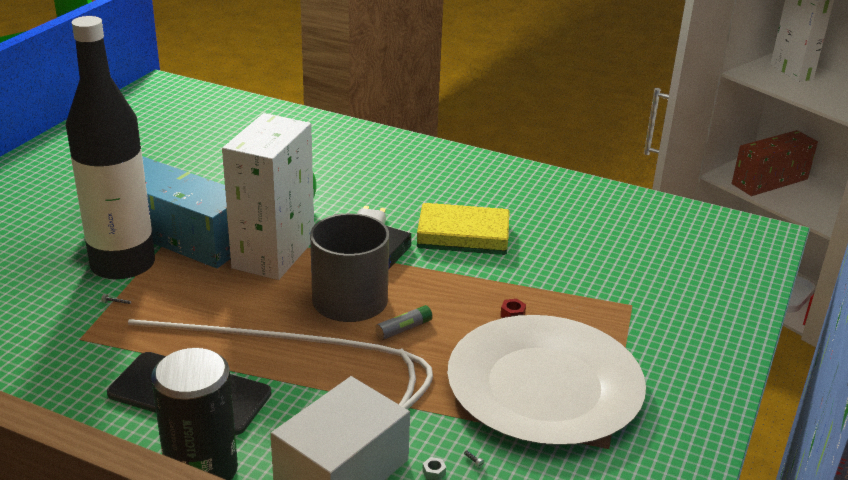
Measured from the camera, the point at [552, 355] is 1.11 metres away.
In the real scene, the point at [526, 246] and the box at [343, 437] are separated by 0.47 metres, point to point.
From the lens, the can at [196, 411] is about 0.87 metres away.
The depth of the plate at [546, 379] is 1.07 metres.
